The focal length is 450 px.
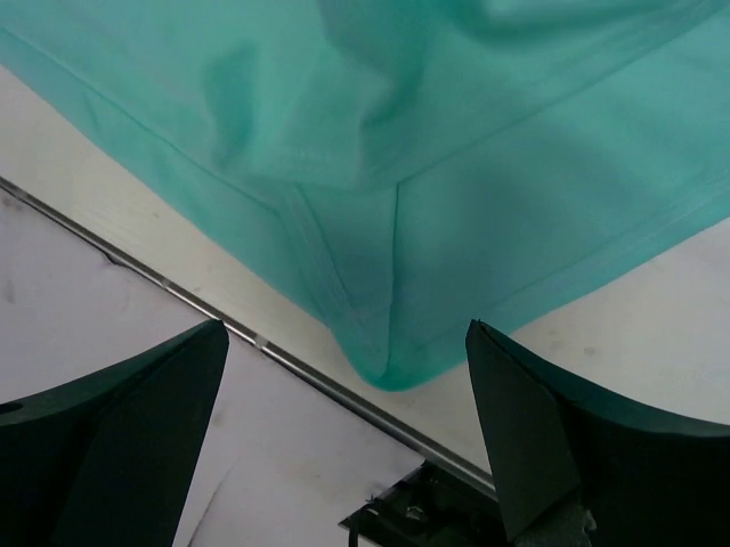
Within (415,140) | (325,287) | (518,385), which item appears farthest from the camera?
(325,287)

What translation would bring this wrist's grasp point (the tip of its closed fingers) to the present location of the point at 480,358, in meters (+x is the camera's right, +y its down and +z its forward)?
(0.041, 0.007, -0.015)

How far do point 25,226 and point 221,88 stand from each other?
164 millimetres

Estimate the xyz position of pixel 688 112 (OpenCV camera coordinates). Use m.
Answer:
(0.110, -0.057, 0.151)

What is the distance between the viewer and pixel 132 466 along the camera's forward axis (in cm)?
8.9

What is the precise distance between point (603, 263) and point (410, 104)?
0.104 m

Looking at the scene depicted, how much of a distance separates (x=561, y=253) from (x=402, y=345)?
8.8 centimetres

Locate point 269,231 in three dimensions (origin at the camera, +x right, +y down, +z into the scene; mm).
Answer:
(-46, -24, 217)

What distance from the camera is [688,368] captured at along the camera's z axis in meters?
0.201

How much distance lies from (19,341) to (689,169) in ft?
1.348

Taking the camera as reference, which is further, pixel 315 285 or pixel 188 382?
pixel 315 285

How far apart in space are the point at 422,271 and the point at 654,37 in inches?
4.71

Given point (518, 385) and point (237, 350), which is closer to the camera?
point (518, 385)

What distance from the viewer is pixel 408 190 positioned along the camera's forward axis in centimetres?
19.0

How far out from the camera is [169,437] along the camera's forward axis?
10.6 centimetres

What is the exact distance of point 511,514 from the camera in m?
0.107

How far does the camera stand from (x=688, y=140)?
0.155 m

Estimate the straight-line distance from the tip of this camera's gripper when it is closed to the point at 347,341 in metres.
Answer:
0.085

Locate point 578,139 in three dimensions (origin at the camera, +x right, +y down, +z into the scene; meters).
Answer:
(0.079, -0.052, 0.163)

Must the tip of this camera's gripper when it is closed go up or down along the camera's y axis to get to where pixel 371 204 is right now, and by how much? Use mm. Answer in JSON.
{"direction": "up", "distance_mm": 50}

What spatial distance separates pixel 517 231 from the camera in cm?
18.8

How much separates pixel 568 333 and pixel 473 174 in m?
0.089

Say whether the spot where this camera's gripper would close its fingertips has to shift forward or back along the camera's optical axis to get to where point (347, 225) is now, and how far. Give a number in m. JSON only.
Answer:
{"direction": "forward", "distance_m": 0.054}

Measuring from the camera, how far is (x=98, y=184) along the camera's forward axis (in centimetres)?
23.1

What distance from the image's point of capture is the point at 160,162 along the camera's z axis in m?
0.209

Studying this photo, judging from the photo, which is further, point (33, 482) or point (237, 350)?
point (237, 350)

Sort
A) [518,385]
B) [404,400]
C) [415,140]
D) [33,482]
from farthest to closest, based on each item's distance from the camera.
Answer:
[404,400] > [415,140] > [518,385] > [33,482]
